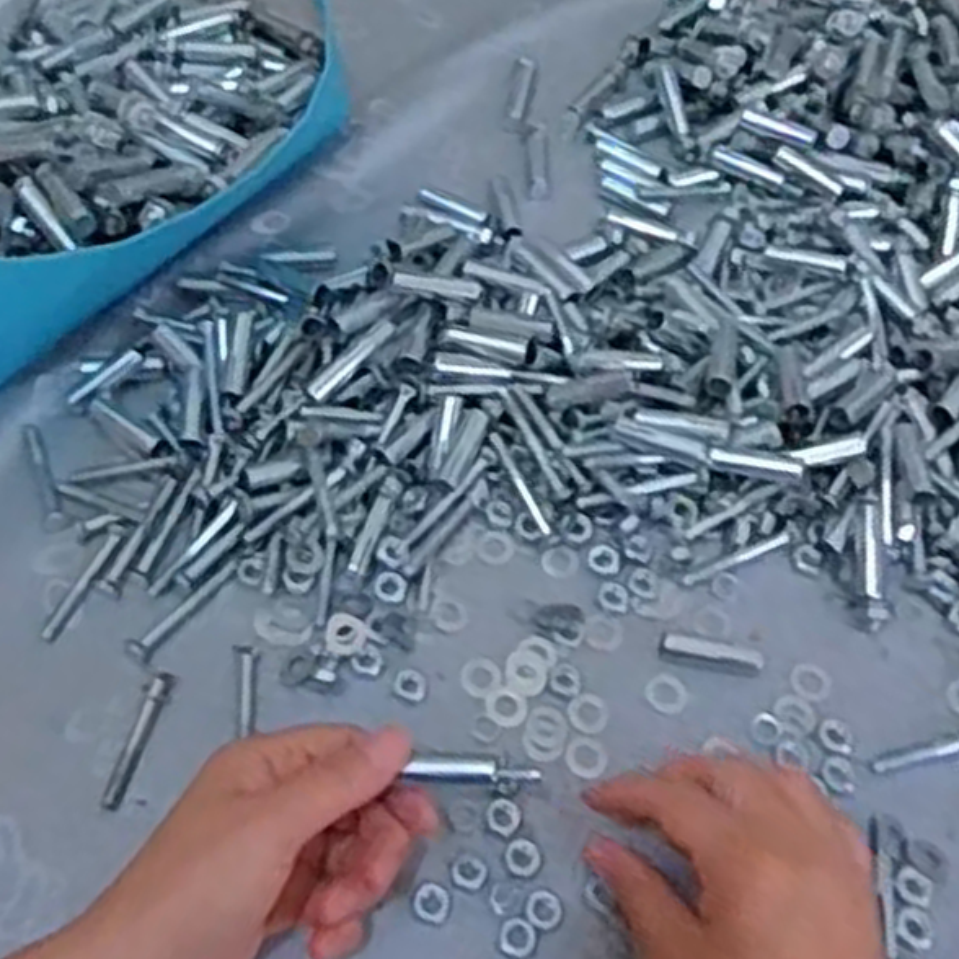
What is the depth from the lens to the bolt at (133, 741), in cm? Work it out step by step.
Edges: (166, 671), (104, 810)
True size across the view ≈ 5.9 cm
Size in the image = √((166 − 104)² + (810 − 671)²) = 152 px
Focal length ≈ 1230 px
Distance = focal length × true size / size in the image = 1230 × 5.9 / 152 = 47.7 cm
